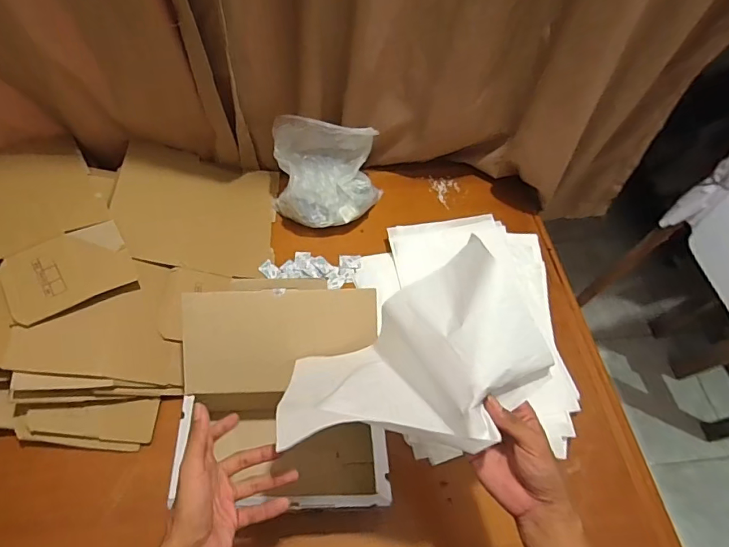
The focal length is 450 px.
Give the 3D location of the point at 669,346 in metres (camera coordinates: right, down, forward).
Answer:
(1.020, 0.243, 1.701)

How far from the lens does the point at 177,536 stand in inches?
14.95

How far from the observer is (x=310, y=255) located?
2.856ft

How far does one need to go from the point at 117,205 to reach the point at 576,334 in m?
0.85

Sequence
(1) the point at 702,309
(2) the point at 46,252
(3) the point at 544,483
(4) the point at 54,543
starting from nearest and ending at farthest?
1. (3) the point at 544,483
2. (4) the point at 54,543
3. (2) the point at 46,252
4. (1) the point at 702,309

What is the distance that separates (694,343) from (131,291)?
1731 mm

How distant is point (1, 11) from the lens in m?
0.56

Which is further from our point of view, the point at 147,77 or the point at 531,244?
the point at 531,244

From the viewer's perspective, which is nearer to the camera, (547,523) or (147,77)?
(547,523)

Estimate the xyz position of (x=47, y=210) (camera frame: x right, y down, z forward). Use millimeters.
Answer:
(-559, -112, 725)

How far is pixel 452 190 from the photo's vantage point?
99.5 centimetres

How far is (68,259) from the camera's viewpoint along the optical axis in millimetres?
688

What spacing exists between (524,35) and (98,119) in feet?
2.51

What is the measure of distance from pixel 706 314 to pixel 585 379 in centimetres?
105.4

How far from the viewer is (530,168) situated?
86.5 cm

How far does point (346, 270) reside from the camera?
0.87 metres

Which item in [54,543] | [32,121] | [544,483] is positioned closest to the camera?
[544,483]

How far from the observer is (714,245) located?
0.98 meters

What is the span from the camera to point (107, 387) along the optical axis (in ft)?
2.18

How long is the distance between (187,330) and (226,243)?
261mm

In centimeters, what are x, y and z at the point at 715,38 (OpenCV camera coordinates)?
(53.9, -37.0, 76.9)

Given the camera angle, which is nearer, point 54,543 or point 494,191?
point 54,543

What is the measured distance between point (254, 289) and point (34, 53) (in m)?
0.53
